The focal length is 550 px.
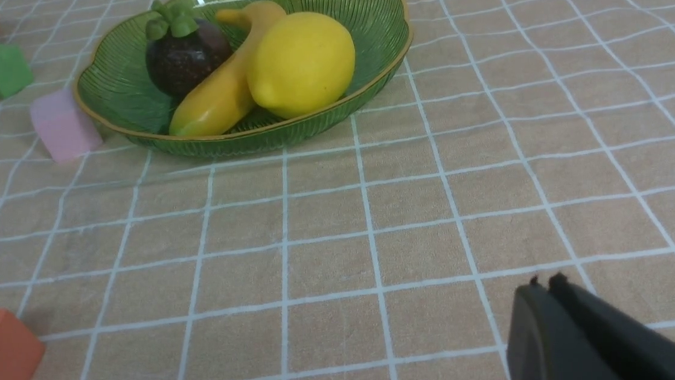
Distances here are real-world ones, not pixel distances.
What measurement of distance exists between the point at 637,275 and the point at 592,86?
16.1cm

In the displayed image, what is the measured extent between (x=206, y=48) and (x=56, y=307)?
197mm

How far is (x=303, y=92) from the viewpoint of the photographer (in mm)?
352

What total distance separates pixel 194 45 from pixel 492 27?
239mm

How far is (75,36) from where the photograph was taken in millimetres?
559

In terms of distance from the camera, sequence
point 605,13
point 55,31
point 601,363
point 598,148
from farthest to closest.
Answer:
point 55,31 → point 605,13 → point 598,148 → point 601,363

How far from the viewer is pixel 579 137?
336mm

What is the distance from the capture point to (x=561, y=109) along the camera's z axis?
0.36 m

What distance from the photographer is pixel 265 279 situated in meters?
0.29

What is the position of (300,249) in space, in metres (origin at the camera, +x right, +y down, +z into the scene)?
(-0.020, 0.033, 0.300)

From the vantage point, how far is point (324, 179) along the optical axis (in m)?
0.34

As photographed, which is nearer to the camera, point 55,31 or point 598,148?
point 598,148

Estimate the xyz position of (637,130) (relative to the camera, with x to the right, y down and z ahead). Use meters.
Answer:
(0.181, -0.036, 0.335)

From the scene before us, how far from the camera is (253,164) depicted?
36.1cm

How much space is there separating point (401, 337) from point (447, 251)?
5.6 centimetres

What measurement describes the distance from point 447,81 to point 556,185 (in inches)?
5.04

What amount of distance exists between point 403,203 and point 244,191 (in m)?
0.10

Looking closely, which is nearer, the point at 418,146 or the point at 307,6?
the point at 418,146

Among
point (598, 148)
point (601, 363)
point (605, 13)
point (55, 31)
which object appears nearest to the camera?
point (601, 363)

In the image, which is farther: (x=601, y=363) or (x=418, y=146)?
(x=418, y=146)

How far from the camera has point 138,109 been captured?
0.42 meters

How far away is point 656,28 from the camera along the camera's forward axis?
0.41 metres

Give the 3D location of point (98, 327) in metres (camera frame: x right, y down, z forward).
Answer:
(-0.122, 0.070, 0.280)
